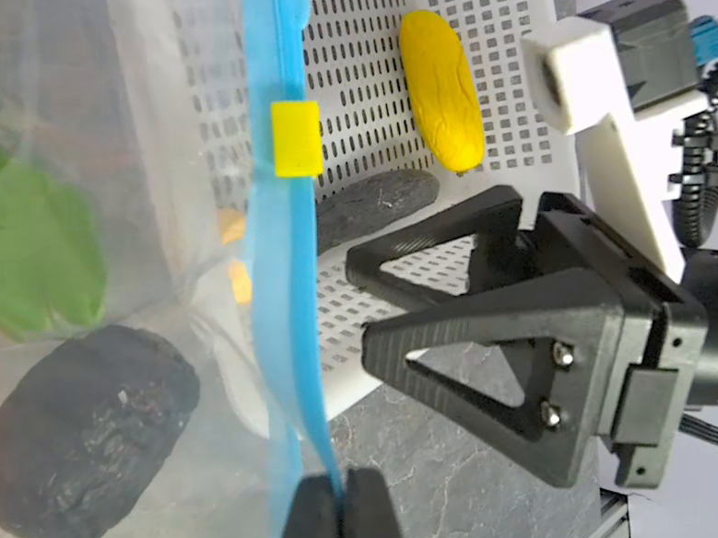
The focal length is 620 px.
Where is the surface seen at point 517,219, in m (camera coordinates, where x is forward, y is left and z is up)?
(0.270, -0.067, 0.022)

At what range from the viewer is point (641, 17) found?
18.5 centimetres

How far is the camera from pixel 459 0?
1.586 feet

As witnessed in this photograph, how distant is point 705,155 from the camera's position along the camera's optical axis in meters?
0.207

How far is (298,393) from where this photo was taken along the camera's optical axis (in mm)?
96

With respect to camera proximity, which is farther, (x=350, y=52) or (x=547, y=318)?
(x=350, y=52)

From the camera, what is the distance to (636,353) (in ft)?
0.664

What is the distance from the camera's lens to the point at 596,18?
0.194 meters

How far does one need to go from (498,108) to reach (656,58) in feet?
1.041

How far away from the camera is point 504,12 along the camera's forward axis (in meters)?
0.472

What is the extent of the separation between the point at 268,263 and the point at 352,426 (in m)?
0.389

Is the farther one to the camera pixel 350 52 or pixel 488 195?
pixel 350 52

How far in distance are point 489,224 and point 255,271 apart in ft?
0.611

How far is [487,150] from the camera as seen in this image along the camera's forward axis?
20.31 inches

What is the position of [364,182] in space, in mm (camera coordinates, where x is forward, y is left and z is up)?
(439, -3, 60)
